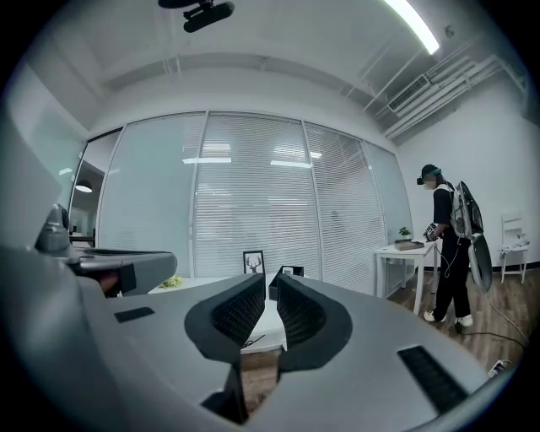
**Give the 3D distance separating point x=314, y=166 and the box located at x=292, y=271. [m]**
About 1.081 m apart.

**Give the 3D distance separating point x=234, y=214 and point x=227, y=153. [m]**
About 0.584 m apart.

**Give the 3D distance separating point x=270, y=118 and point x=267, y=331. [m]**
About 1.778 m apart.

**Give the 3D distance separating point x=272, y=212 and point x=256, y=208. [m]**
About 0.139 m apart.

**Estimate the distance between the camera and the box located at x=292, y=271. [m]**
Looks like 0.611 m.

**What's the distance to point x=270, y=118 from the camera position? [m]**
Point x=270, y=118 sits about 1.270 m away.

**Which of point x=314, y=166 and point x=227, y=153 is at the greater distance from the camera?**
The more distant is point x=314, y=166.

**Find the distance between point x=256, y=208 and the camera. [m]**
1.054 m, roughly.

